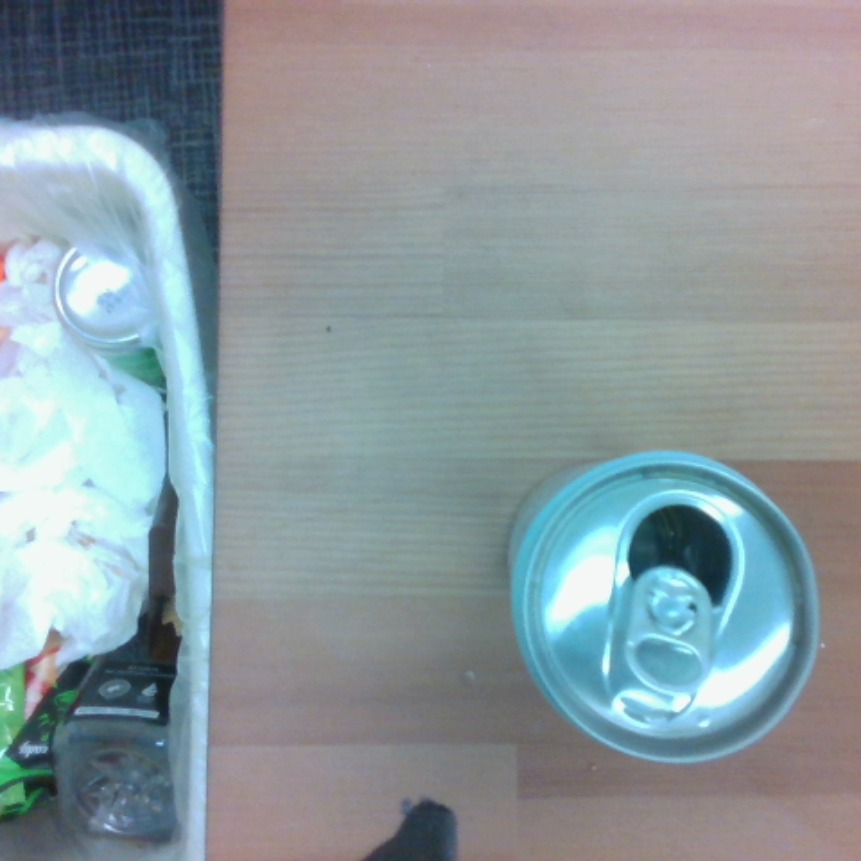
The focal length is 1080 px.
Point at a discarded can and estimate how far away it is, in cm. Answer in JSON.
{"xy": [666, 601], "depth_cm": 19.6}
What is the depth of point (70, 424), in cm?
51.3
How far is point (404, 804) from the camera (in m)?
0.33
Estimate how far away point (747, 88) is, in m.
0.35
